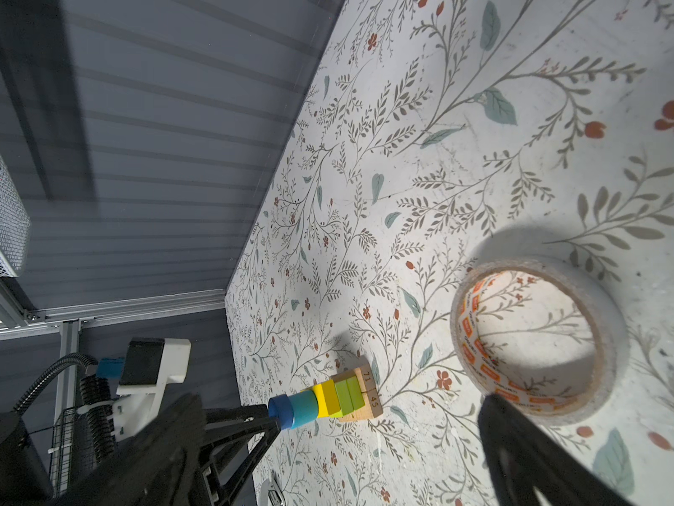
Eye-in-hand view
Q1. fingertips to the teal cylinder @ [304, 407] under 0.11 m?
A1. no

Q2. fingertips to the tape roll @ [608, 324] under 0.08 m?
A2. no

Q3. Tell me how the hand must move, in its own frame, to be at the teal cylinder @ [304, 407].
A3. left by 0.037 m, down by 0.182 m and forward by 0.130 m

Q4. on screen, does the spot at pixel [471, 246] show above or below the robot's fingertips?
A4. above

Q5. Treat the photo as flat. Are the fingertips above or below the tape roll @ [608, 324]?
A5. below

